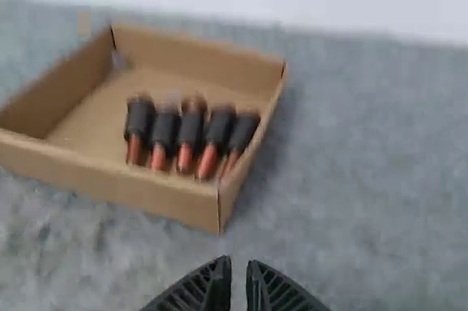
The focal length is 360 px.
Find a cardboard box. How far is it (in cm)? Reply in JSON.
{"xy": [61, 127], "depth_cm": 28.1}
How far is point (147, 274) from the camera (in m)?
0.203
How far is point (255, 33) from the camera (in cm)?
40.8
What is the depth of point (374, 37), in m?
0.417
